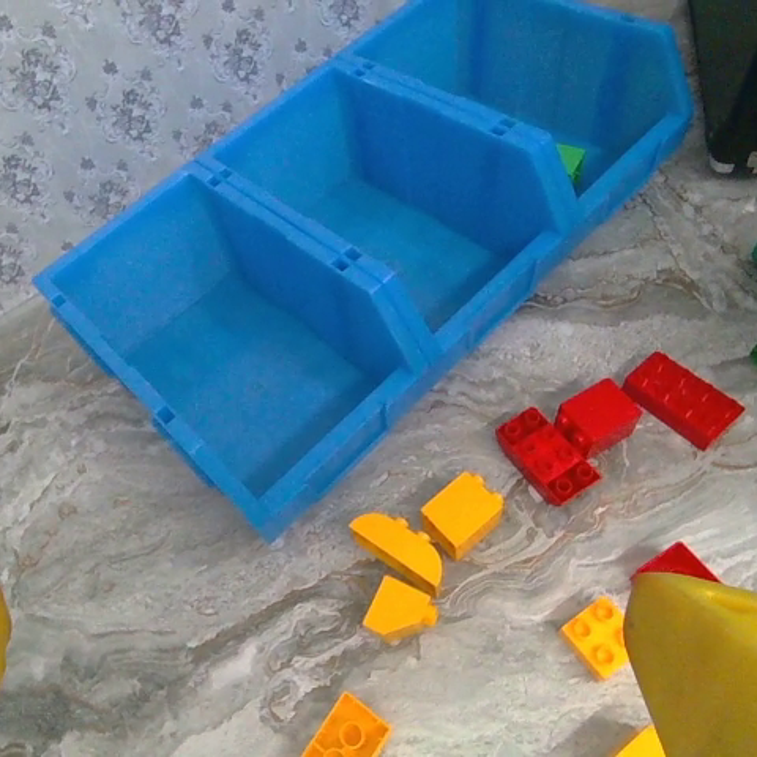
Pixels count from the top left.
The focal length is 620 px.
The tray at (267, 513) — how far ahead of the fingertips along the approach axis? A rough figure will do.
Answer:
About 23cm
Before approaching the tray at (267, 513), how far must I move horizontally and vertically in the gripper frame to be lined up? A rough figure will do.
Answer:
3cm left, 16cm down
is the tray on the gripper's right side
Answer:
No
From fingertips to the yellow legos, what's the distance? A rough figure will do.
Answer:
About 30cm
